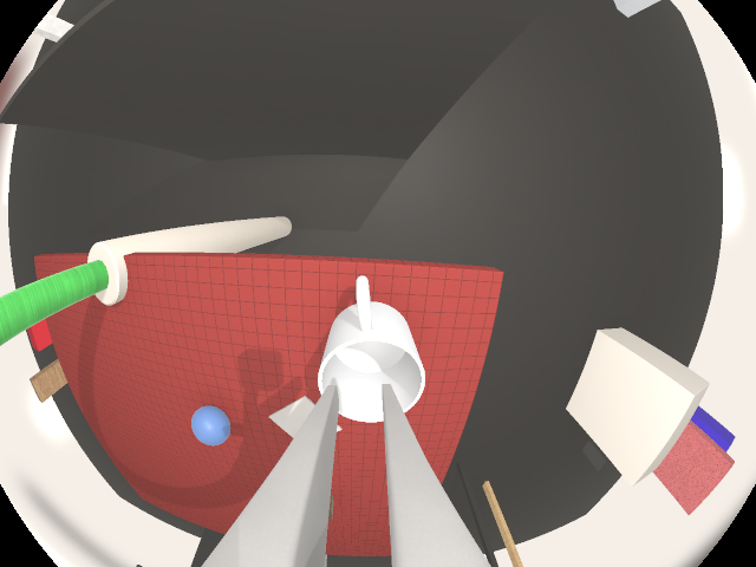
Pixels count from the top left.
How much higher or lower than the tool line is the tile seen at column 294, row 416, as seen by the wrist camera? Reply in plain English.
Approximately 15.6 cm down.

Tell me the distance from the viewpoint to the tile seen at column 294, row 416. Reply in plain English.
The tile seen at column 294, row 416 sits about 30.1 cm away.

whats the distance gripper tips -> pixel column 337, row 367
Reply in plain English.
I'd put it at 14.0 cm.

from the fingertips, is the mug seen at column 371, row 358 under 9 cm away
No

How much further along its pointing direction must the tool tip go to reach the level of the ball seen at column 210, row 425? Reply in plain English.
Around 9.6 cm to go.

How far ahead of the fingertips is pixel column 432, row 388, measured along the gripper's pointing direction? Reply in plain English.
It's 14.6 cm.

